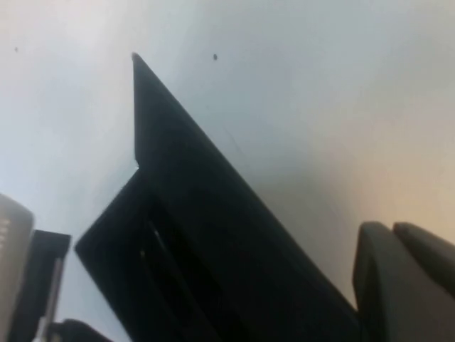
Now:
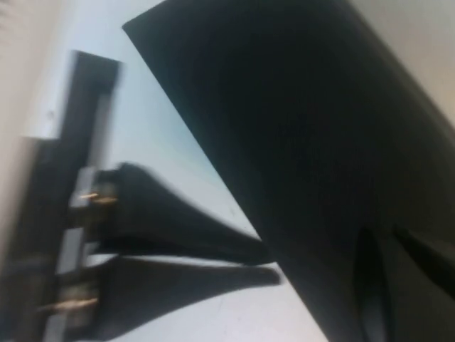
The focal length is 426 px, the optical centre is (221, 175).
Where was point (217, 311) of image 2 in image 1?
out of view
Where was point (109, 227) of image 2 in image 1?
out of view
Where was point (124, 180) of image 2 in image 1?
moved
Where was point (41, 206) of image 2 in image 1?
out of view
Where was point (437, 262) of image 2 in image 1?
on the gripper
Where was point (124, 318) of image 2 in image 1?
moved
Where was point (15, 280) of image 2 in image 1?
out of view
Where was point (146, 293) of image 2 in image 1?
out of view
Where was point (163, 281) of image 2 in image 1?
out of view
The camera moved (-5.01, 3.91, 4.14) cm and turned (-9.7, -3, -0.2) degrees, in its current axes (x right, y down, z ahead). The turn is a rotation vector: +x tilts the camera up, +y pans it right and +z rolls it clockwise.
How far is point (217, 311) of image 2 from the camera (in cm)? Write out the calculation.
In image 1: out of view, so can't triangulate
Estimated depth ≈ 25.2 cm
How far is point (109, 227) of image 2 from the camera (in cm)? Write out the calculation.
In image 1: out of view, so can't triangulate
Estimated depth ≈ 14.0 cm
